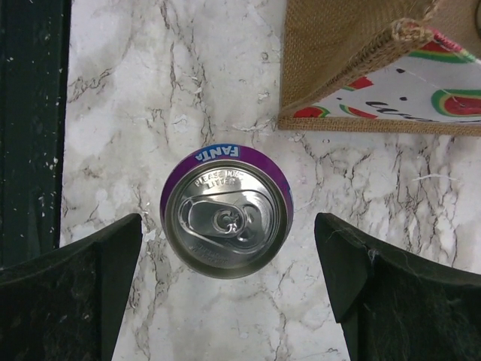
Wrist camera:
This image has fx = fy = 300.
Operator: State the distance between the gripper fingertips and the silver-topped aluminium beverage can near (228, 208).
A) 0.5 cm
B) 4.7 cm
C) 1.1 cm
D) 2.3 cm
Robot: D
